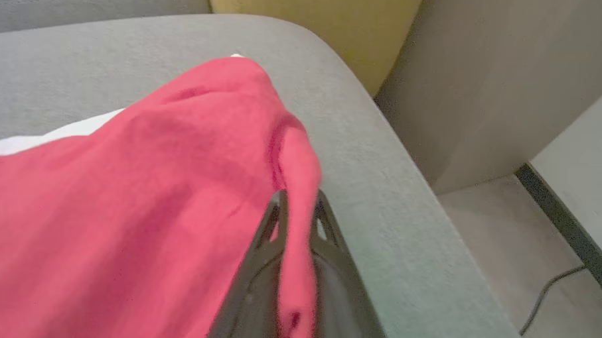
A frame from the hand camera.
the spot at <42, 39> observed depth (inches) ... 10.7
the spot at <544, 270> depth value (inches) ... 23.8
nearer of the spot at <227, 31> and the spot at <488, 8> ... spot at <227, 31>
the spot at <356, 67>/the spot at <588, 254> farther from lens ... spot at <588, 254>
